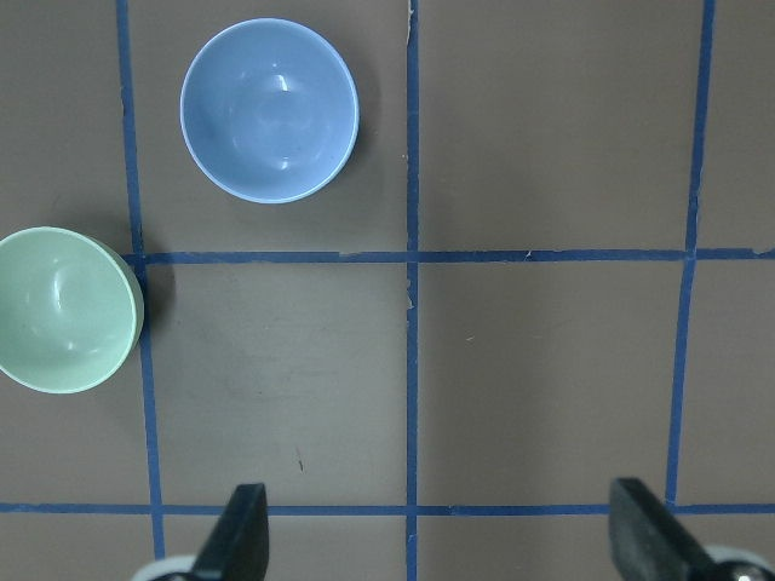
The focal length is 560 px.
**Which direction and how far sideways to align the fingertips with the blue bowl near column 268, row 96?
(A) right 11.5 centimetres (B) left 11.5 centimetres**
(B) left 11.5 centimetres

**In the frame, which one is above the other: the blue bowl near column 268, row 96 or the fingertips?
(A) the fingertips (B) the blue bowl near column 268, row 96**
(B) the blue bowl near column 268, row 96

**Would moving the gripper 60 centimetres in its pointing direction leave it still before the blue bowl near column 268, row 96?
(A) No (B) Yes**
(A) No

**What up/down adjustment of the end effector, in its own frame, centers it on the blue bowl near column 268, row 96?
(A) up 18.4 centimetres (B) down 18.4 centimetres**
(A) up 18.4 centimetres

